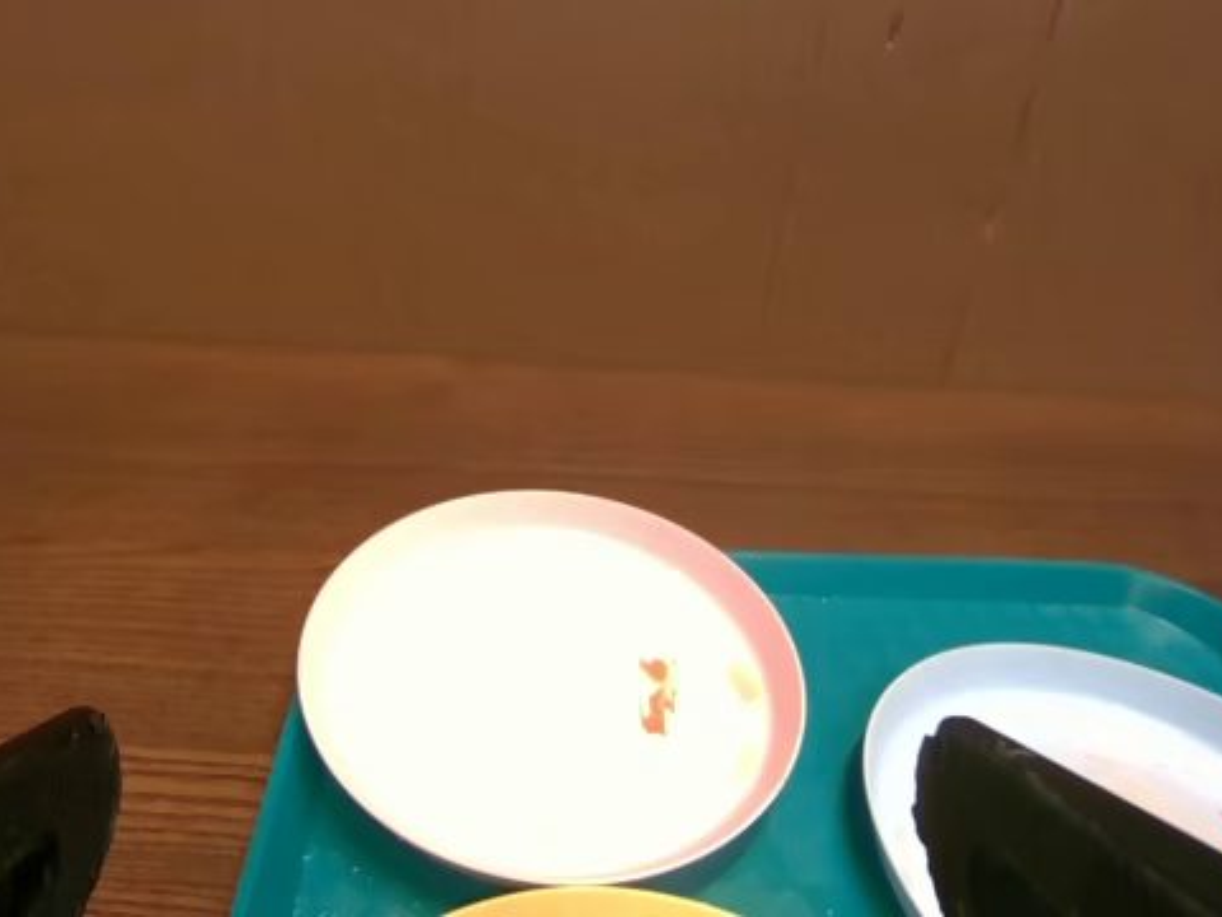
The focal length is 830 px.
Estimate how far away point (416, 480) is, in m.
0.464
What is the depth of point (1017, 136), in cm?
54.3
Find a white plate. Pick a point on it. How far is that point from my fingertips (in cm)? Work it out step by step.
Where the fingertips would meet: pixel (512, 754), depth: about 9.5 cm
White plate: pixel (551, 676), depth: about 32.7 cm
Forward = object depth - fingertip depth = 32.7 - 9.5 = 23.2 cm
Right of the fingertips: about 1.3 cm
Down from the fingertips: about 5.1 cm
Total distance = sqrt(forward^2 + right^2 + down^2) = sqrt(23.2^2 + 1.3^2 + 5.1^2) = 23.8 cm
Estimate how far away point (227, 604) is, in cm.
36.7
